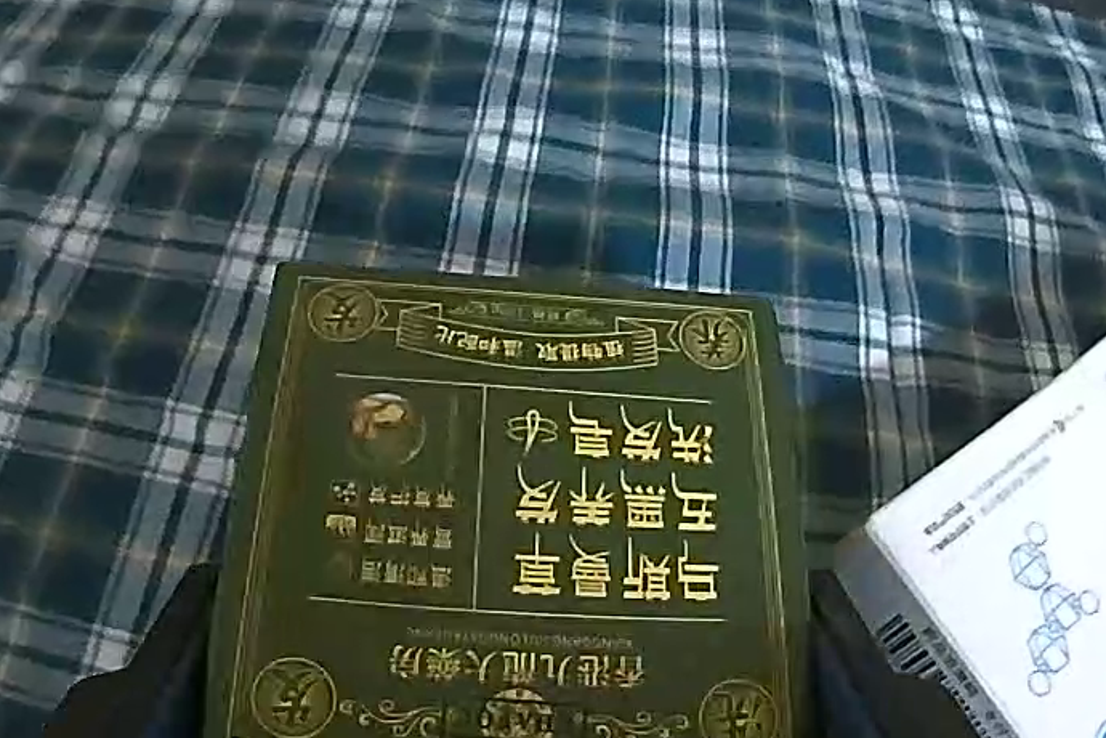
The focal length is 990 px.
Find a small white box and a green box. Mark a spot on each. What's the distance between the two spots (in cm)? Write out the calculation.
Small white box: pixel (1105, 570), depth ≈ 12.4 cm
Green box: pixel (516, 549), depth ≈ 10.5 cm
Offset across the image ≈ 8.9 cm
Depth offset = 12.4 - 10.5 = 1.9 cm
Distance = √(offset across the image² + depth offset²) = √(8.9² + 1.9²) = 9.1 cm
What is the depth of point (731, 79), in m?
0.213
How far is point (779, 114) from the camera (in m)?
0.207
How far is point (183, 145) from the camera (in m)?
0.187
